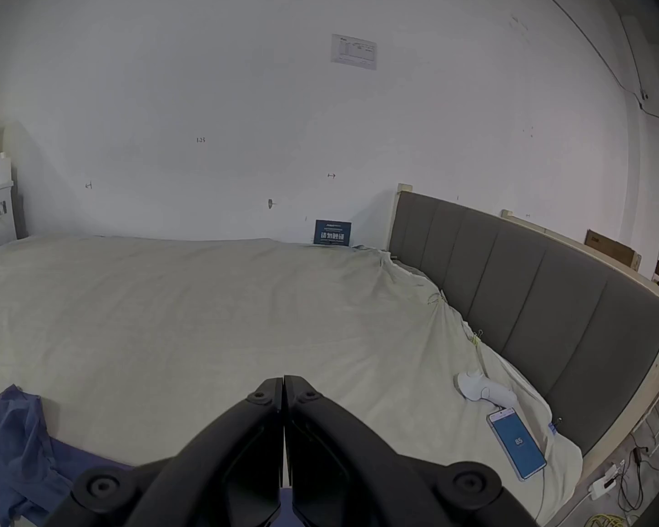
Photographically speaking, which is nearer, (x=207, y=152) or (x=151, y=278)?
(x=151, y=278)

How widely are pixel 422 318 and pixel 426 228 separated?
394mm

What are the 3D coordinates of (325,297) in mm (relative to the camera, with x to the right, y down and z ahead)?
(-10, 92, 703)

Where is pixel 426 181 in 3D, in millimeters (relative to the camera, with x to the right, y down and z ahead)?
(518, -424, 1265)

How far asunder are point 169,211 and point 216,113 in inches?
20.03

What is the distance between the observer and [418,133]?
3.827 ft

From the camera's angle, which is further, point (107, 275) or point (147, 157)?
point (147, 157)

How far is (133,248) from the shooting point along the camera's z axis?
0.835 metres

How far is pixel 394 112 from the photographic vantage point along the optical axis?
1110 mm

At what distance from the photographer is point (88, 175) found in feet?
2.828

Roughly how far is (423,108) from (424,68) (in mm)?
230

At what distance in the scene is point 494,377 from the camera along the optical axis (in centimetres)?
45.1

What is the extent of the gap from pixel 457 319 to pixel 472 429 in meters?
0.322

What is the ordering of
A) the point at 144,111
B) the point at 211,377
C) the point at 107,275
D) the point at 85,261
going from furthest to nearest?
the point at 144,111 → the point at 85,261 → the point at 107,275 → the point at 211,377

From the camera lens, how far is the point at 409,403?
0.398 metres

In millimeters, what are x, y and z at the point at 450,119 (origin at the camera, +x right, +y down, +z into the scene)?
(672, -755, 1169)

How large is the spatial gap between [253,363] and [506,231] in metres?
0.640

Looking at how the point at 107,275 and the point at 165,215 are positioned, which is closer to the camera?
the point at 107,275

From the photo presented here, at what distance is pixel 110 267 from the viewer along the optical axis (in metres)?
0.647

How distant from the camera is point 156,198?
100.7cm

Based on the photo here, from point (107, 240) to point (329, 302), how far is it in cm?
103.9

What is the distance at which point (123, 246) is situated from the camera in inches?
32.69

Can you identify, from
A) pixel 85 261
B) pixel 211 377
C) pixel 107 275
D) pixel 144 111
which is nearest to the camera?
pixel 211 377
